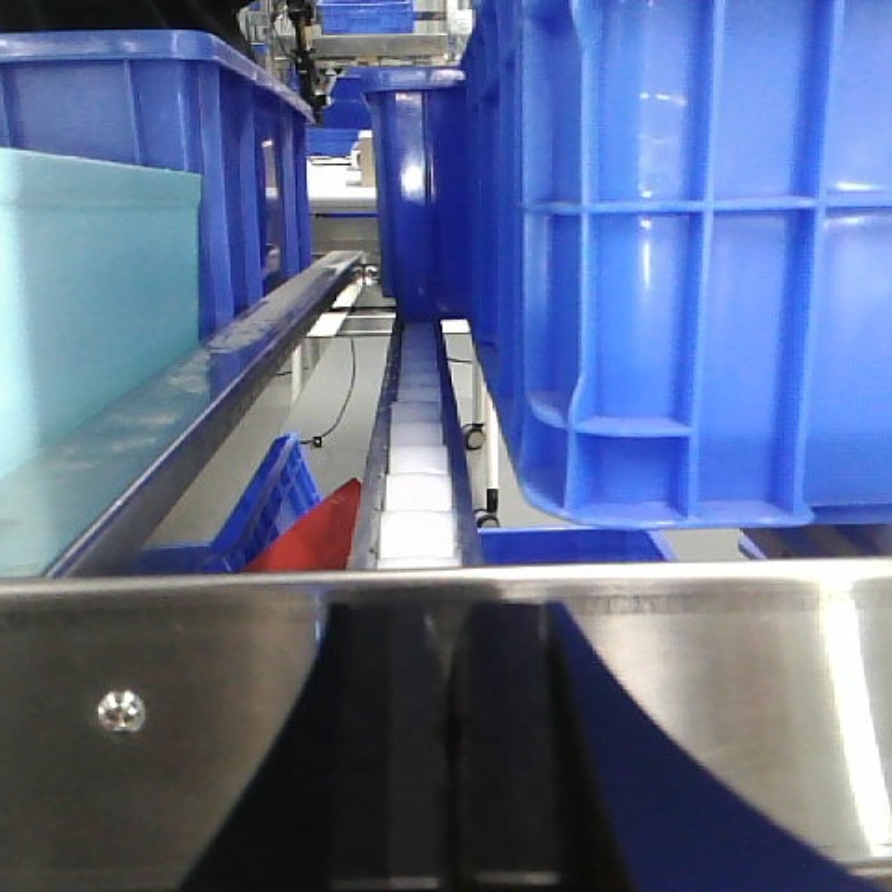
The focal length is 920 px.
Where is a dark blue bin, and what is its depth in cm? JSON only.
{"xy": [419, 110], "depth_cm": 64.2}
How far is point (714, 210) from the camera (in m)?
0.241
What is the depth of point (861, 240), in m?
0.246
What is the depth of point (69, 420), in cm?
32.0
